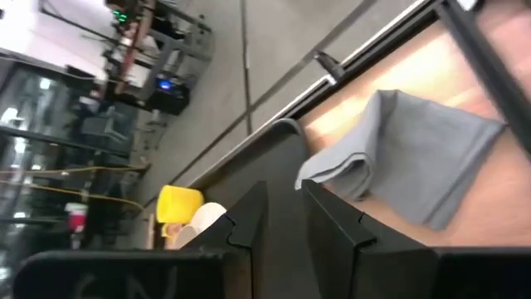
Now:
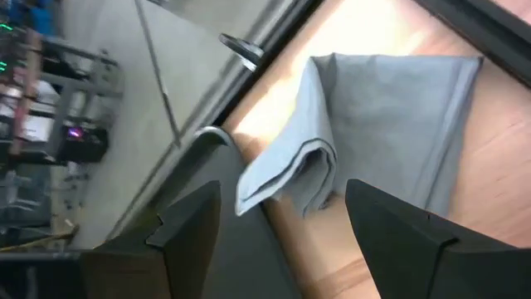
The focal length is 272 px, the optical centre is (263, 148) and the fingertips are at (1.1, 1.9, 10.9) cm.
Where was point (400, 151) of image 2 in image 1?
[424, 174]
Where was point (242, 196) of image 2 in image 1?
[302, 176]
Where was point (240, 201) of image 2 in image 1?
[300, 179]
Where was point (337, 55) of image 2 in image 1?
[399, 92]
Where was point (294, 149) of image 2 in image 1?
[347, 155]
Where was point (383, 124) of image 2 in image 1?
[418, 153]
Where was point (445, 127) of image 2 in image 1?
[462, 167]
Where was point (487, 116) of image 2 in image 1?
[496, 169]
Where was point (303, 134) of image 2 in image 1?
[356, 146]
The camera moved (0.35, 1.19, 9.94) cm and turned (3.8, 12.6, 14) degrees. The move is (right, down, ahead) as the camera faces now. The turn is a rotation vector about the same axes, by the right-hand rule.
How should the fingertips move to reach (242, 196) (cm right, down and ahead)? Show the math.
Match in image 1: (302, 176)
Lens distortion: small
With the camera's turn undone = (302, 176) rotated by (-3.8, -12.6, -14) degrees = (250, 191)
Shift in x = 250 - 242 = 8 px, too small to triangulate
Depth: about 26.1 cm
Right of the camera = (x - centre x) * depth / focal length = (242 - 263) * 26.1 / 272 = -2.0 cm
Down from the camera = (y - centre y) * depth / focal length = (196 - 148) * 26.1 / 272 = 4.6 cm
Offset = (right, down, depth) - fingertips = (-2.0, 4.6, 26.1) - (1.1, 1.9, 10.9) = (-3.1, 2.7, 15.2) cm
Is that point where the fingertips would close? no
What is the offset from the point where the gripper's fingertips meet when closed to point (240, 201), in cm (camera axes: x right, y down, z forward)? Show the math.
Match in image 1: (300, 179)
Lens distortion: small
With the camera's turn undone = (300, 179) rotated by (-3.8, -12.6, -14) degrees = (249, 194)
Shift in x = 249 - 240 = 9 px, too small to triangulate
Depth: about 26.3 cm
Right of the camera = (x - centre x) * depth / focal length = (240 - 263) * 26.3 / 272 = -2.2 cm
Down from the camera = (y - centre y) * depth / focal length = (201 - 148) * 26.3 / 272 = 5.1 cm
Offset = (right, down, depth) - fingertips = (-2.2, 5.1, 26.3) - (1.1, 1.9, 10.9) = (-3.3, 3.2, 15.4) cm
Is that point where the fingertips would close? no
